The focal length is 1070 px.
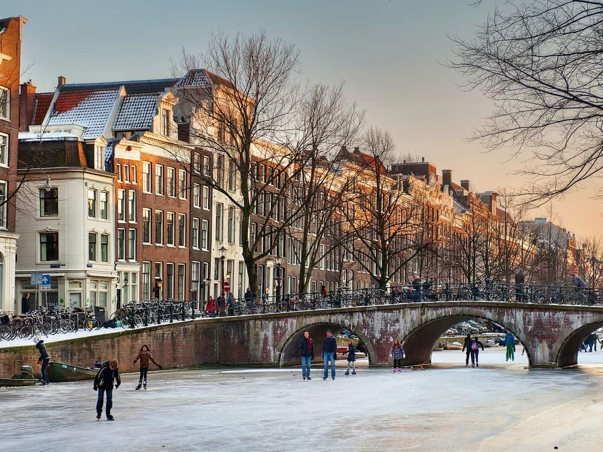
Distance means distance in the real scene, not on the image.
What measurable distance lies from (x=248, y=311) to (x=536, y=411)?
1106 inches

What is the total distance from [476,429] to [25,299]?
34.3 meters

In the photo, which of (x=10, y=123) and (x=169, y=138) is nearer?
(x=10, y=123)

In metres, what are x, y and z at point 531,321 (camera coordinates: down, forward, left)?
(4.46, 49.81, -10.73)

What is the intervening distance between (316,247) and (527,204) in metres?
42.1

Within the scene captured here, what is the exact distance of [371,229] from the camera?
63652mm

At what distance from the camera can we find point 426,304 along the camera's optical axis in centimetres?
5149

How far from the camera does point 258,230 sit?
2869 inches

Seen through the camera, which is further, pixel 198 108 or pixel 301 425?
pixel 198 108

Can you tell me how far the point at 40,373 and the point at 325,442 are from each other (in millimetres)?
20208

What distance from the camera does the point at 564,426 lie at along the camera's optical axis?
23.7m

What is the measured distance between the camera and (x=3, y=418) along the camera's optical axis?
25762mm

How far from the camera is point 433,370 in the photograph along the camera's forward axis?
48085mm

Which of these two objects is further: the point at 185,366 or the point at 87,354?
the point at 185,366

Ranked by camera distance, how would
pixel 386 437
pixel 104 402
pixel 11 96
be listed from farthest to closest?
pixel 11 96 → pixel 104 402 → pixel 386 437

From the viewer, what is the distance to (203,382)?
1544 inches

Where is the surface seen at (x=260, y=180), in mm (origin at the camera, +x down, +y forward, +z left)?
(-3116, 73439, 2784)

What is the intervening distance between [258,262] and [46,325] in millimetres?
32222

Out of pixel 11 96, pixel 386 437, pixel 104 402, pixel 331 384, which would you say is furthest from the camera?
pixel 11 96

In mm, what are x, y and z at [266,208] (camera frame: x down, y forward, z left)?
(-1184, 73932, 2388)

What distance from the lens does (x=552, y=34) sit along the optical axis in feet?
55.1

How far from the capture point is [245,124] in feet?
176

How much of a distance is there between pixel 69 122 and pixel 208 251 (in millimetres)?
11676
